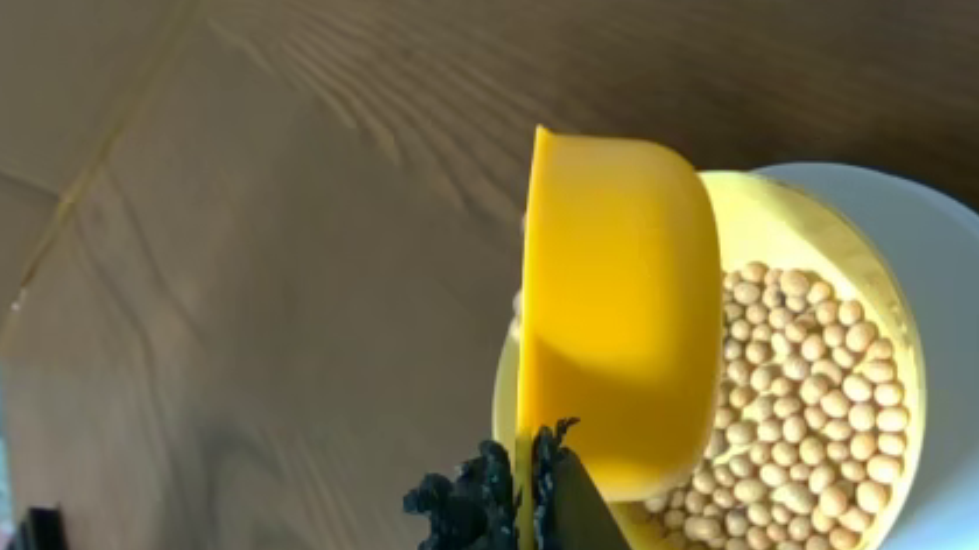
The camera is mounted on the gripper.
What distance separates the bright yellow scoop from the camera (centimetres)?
Around 11.5 centimeters.
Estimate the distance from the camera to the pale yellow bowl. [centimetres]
Approximately 21.2 centimeters.
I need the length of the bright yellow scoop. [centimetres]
Best guess, 6.1 centimeters.
